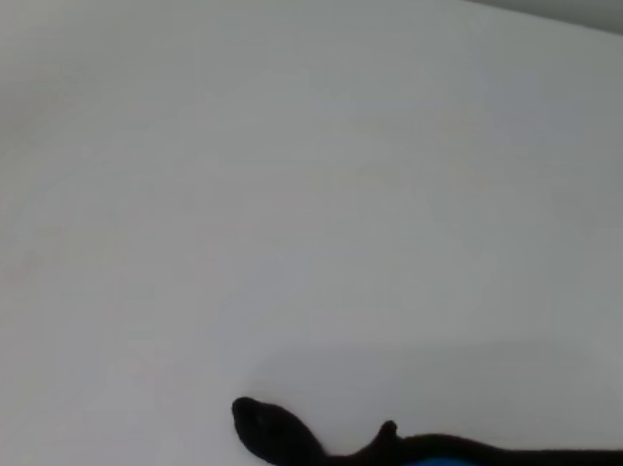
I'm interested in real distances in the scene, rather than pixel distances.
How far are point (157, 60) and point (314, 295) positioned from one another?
0.171m

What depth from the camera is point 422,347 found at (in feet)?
0.978

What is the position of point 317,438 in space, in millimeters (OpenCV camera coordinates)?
(2, 68, 282)

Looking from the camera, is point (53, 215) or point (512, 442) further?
point (53, 215)

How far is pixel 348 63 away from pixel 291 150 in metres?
0.060

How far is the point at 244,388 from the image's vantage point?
11.86 inches

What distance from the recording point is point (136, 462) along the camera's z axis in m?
0.288

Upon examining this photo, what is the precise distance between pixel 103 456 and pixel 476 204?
0.166 meters

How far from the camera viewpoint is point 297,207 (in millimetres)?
352

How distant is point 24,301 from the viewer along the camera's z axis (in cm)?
34.4

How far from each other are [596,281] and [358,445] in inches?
4.01

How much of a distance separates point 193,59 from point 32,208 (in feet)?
0.357

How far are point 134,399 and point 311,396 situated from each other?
0.210 feet

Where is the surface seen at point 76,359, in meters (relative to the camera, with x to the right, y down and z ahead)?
(-0.087, 0.047, 0.322)

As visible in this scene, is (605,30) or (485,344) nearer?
(485,344)

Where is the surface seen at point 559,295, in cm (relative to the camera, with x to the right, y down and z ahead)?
(8.7, 2.2, 30.1)

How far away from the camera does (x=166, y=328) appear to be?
32.4cm

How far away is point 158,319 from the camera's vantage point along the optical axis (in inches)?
12.89

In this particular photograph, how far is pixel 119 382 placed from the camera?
12.26 inches

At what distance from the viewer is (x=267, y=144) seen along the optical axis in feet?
1.244
